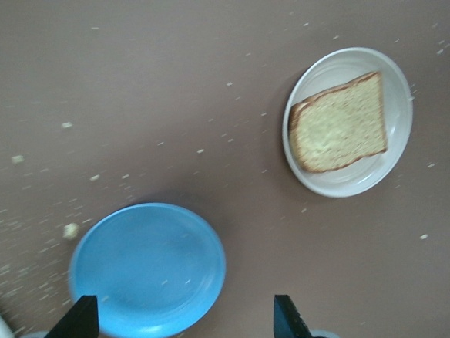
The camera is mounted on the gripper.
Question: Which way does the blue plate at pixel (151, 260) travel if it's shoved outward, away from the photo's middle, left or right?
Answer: left

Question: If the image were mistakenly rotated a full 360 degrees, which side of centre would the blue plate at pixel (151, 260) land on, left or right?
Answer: left

